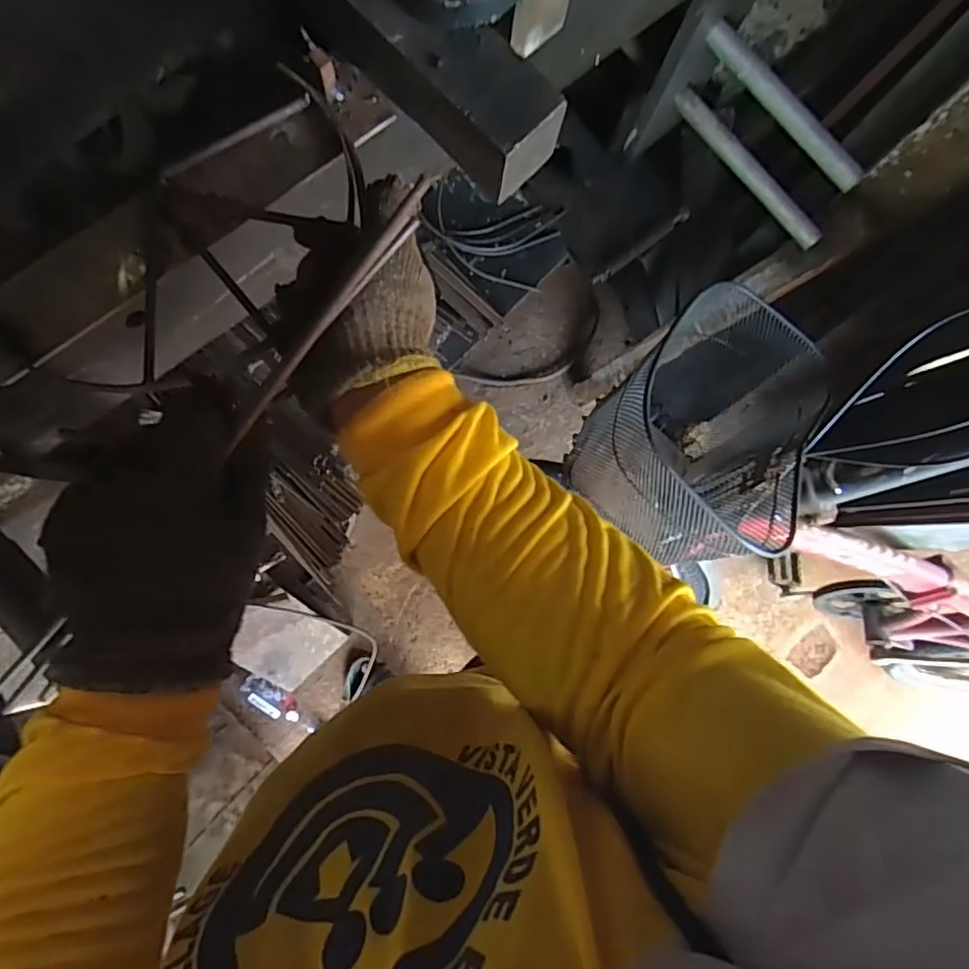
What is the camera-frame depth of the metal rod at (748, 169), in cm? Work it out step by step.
Opposite edges: (678, 93), (815, 243)
Physical span across the line of sight ≈ 25.4 cm
Span in pixels = sqrt((815 - 678)^2 + (243 - 93)^2) = 203 px
Focal length ≈ 600 px
Distance = focal length * physical span / span in pixels = 600 * 25.4 / 203 = 75.1 cm
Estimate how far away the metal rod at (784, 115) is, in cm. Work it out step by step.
Opposite edges: (710, 27), (856, 184)
Physical span across the line of sight ≈ 23.5 cm
Span in pixels = sqrt((856 - 710)^2 + (184 - 27)^2) = 214 px
Distance = focal length * physical span / span in pixels = 600 * 23.5 / 214 = 65.9 cm
